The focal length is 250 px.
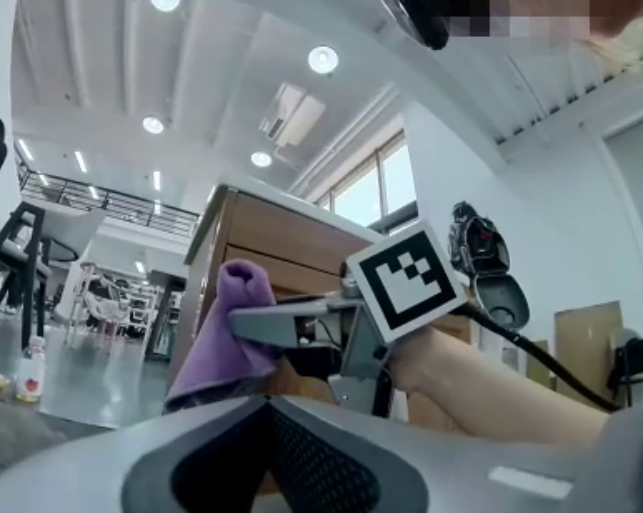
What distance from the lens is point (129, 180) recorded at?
195.06 inches

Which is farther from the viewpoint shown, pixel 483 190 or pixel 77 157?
pixel 77 157

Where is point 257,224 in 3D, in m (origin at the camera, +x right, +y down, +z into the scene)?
(-0.079, -0.042, 0.308)

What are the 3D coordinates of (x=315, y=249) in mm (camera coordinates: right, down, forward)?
(-8, -11, 351)

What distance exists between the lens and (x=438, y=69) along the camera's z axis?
6.775 ft

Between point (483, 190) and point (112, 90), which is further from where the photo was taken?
point (112, 90)

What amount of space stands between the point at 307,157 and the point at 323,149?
0.56 m

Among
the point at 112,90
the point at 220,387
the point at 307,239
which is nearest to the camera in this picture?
the point at 220,387

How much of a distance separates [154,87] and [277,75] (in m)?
2.42

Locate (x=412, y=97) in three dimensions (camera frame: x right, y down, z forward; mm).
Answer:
(865, -1429, 2105)

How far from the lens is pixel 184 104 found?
13.991ft

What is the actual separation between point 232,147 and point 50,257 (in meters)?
5.33

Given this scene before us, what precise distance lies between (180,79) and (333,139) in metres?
3.36

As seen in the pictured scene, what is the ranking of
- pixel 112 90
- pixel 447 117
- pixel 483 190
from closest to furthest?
pixel 447 117, pixel 483 190, pixel 112 90

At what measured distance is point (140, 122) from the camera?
4.46m

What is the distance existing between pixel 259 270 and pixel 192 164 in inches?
253.32

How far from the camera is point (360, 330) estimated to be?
170mm

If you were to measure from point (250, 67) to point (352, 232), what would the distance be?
4945 millimetres

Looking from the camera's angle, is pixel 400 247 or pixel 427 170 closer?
pixel 400 247

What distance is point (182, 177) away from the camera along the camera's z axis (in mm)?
5407

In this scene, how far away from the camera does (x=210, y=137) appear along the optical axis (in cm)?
510.9

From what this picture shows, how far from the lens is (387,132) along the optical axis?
4.94 m

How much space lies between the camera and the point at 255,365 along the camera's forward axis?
21.0 centimetres
